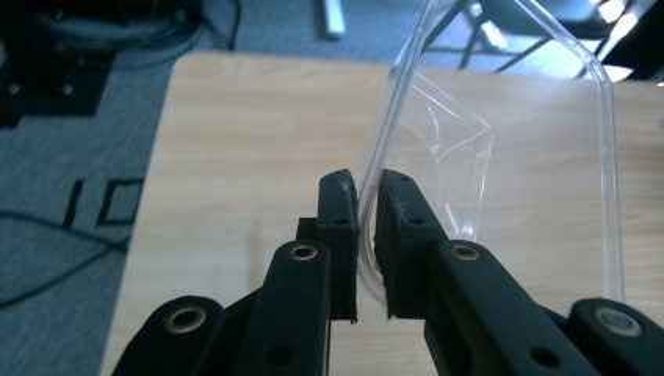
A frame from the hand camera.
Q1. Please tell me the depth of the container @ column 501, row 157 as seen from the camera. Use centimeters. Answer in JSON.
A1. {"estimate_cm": 31.4}

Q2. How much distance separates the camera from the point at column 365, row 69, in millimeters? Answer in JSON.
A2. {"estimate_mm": 358}

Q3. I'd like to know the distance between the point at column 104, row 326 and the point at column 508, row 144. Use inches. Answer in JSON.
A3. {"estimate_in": 34.8}

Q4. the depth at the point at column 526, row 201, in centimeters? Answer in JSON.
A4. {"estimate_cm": 29.0}

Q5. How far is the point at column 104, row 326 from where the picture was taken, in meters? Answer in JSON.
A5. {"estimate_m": 0.760}

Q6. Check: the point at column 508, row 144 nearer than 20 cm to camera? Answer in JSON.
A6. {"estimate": false}

